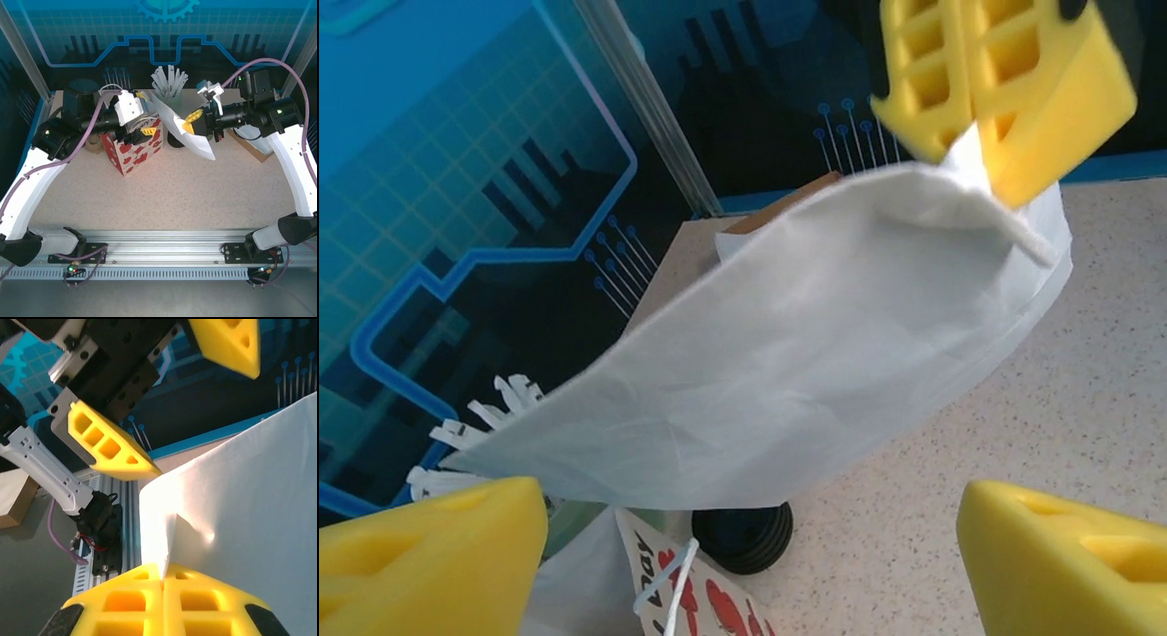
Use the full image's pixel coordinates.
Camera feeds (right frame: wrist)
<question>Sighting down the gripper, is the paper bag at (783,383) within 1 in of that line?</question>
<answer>yes</answer>
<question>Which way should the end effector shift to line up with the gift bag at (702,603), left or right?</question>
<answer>left</answer>
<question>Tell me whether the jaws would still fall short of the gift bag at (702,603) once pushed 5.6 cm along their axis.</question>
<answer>yes</answer>
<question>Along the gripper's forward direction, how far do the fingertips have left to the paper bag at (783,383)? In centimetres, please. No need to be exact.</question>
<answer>5 cm</answer>
